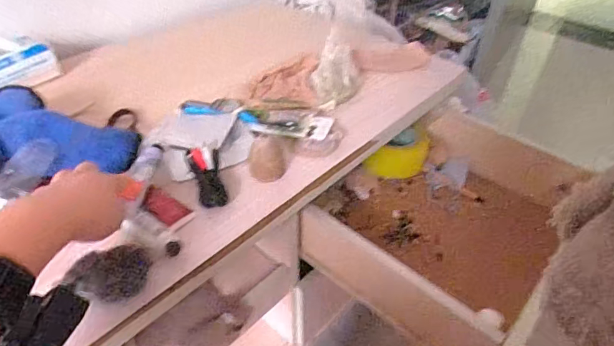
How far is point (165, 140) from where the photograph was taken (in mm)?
561

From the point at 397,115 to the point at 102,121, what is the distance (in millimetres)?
426

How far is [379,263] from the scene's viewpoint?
55.9cm

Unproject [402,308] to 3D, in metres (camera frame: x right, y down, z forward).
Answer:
(0.121, 0.173, 0.548)

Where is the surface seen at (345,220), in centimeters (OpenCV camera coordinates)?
(6.4, 7.9, 70.9)

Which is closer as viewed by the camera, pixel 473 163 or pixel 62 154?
pixel 62 154

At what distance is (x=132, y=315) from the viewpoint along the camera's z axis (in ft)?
1.301

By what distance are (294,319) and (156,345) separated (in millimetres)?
252

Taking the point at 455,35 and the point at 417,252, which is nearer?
the point at 417,252

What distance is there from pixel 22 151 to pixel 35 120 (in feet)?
0.149

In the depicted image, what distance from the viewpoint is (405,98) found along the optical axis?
68.0cm

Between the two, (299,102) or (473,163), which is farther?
(473,163)

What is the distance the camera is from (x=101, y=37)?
852 mm

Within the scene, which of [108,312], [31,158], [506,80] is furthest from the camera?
[506,80]

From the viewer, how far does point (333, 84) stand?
0.653 m

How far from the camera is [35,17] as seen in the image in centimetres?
79.3

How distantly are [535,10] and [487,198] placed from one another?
1938mm

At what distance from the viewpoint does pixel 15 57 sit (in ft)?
2.159

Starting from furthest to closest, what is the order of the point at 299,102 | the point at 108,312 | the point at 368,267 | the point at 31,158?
the point at 299,102
the point at 368,267
the point at 31,158
the point at 108,312

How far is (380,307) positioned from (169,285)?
28.4 centimetres

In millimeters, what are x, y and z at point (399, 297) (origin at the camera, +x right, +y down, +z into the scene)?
(118, 159, 549)

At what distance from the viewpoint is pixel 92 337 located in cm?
37.0

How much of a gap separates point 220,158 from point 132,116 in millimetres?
169
